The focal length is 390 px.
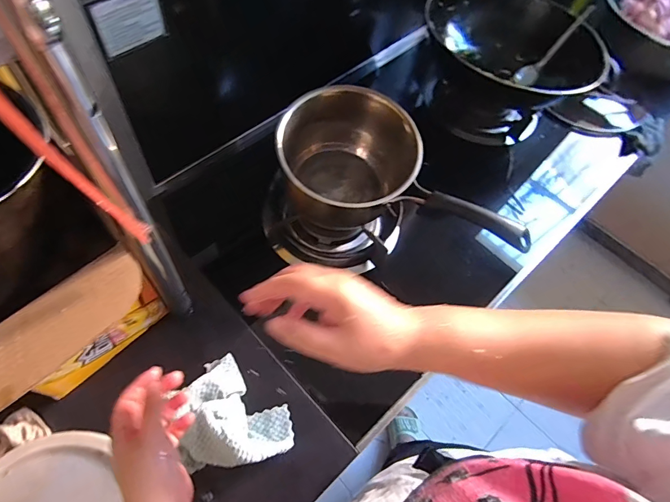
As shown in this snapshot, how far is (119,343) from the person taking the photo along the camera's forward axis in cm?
47.2

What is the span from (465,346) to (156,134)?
72.7 centimetres

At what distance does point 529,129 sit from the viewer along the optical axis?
80.4 centimetres

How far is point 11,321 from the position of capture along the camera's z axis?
0.305m

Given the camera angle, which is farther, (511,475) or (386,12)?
(386,12)

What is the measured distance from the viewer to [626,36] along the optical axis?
0.915m

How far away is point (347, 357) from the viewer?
27.4cm

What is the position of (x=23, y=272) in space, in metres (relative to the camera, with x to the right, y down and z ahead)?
(-0.287, 0.019, 0.322)

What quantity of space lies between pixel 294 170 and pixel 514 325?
0.408 meters

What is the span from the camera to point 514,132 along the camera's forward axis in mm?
826

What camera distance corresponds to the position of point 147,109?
0.740 metres

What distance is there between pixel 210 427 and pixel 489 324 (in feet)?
1.045

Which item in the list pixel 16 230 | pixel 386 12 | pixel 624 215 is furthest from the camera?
pixel 624 215

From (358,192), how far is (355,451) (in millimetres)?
385

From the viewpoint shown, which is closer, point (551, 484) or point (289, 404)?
point (551, 484)

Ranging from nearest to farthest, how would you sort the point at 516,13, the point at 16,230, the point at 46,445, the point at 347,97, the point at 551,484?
the point at 551,484
the point at 16,230
the point at 46,445
the point at 347,97
the point at 516,13

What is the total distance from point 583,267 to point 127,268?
1818 millimetres

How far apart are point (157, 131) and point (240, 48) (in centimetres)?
26.4

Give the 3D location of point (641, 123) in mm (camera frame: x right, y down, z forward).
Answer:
(620, -256, 896)

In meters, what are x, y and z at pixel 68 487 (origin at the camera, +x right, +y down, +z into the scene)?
(-0.315, 0.279, 0.402)

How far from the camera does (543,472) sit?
228 mm

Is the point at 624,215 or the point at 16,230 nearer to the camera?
the point at 16,230

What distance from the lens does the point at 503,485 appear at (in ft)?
0.774
